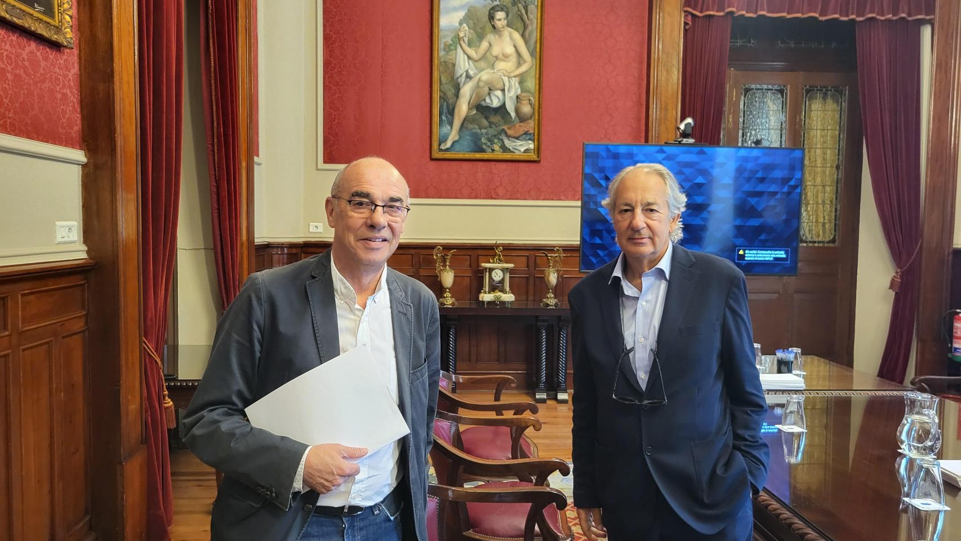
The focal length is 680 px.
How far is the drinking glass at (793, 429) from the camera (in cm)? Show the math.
Edges: (790, 395), (795, 463)
Physical span ≈ 23.9 cm
Span in pixels = √((795 - 790)² + (463 - 395)²) = 68 px
Distance = focal length · physical span / span in pixels = 680 · 23.9 / 68 = 239.0 cm
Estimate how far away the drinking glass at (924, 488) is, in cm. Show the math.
Edges: (927, 458), (927, 511)
Physical span ≈ 13.2 cm
Span in pixels = 511 - 458 = 53 px
Distance = focal length · physical span / span in pixels = 680 · 13.2 / 53 = 169.4 cm
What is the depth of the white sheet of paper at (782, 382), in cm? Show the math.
Edges: (760, 381), (804, 381)
Physical span ≈ 19.9 cm
Span in pixels = 804 - 760 = 44 px
Distance = focal length · physical span / span in pixels = 680 · 19.9 / 44 = 307.5 cm
